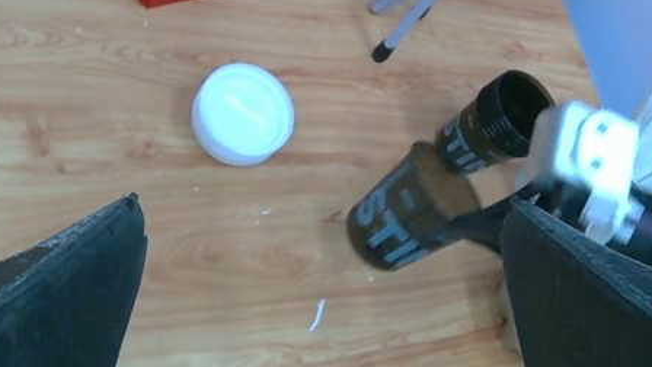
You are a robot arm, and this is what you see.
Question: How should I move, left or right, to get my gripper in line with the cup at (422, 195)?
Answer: right

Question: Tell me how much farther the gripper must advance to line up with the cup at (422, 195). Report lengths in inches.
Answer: 7.2in

